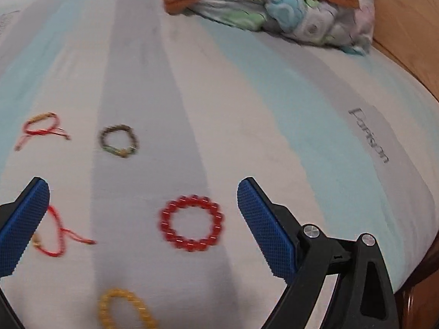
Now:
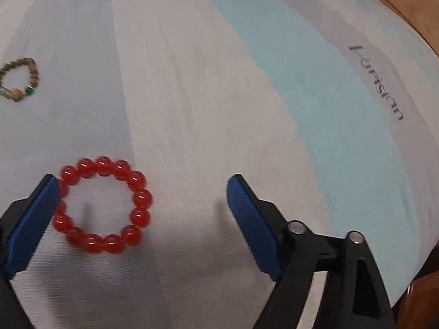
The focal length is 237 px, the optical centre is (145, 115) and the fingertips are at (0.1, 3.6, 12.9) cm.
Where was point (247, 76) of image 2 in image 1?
[275, 142]
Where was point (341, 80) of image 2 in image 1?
[340, 139]
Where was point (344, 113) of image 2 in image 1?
[340, 162]
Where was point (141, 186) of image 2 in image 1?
[217, 211]
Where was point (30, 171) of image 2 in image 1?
[144, 205]
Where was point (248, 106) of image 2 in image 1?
[276, 162]
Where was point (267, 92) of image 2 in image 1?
[288, 152]
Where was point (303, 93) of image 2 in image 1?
[312, 151]
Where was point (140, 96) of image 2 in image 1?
[210, 157]
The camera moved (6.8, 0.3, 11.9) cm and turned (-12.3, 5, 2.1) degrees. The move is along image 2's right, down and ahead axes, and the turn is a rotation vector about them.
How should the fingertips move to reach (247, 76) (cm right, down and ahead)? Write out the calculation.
In image 1: (275, 142)
Lens distortion: too large to triangulate
Estimated depth: about 22.2 cm
Right of the camera: about 10.3 cm
Down from the camera: about -3.9 cm
Offset = (right, down, depth) - fingertips = (10.3, -3.9, 22.2) - (0.1, 3.6, 12.9) = (10.2, -7.5, 9.3) cm
Between the fingers? no
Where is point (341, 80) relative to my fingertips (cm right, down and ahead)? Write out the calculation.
In image 1: (340, 139)
Lens distortion: too large to triangulate
Estimated depth: about 21.5 cm
Right of the camera: about 24.0 cm
Down from the camera: about -4.3 cm
Offset = (right, down, depth) - fingertips = (24.0, -4.3, 21.5) - (0.1, 3.6, 12.9) = (23.9, -7.9, 8.6) cm
Between the fingers? no
